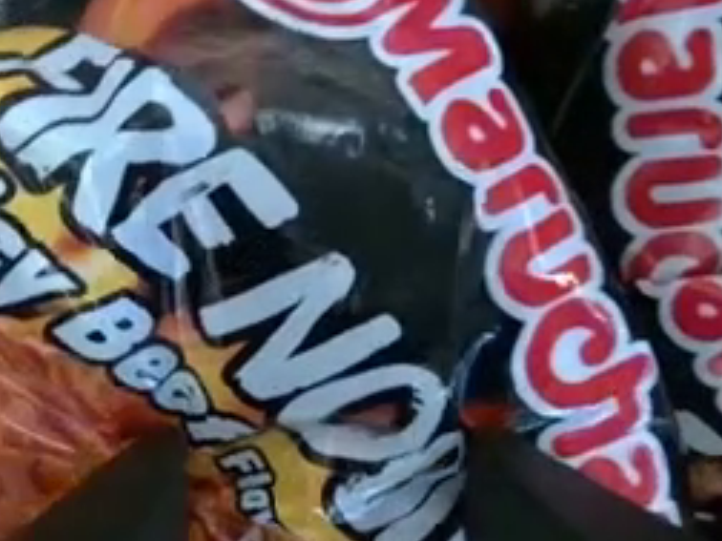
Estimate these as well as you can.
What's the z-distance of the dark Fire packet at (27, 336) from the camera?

8.8 cm

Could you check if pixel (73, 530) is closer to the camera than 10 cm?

yes

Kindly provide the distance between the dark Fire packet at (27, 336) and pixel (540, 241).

5.2 cm

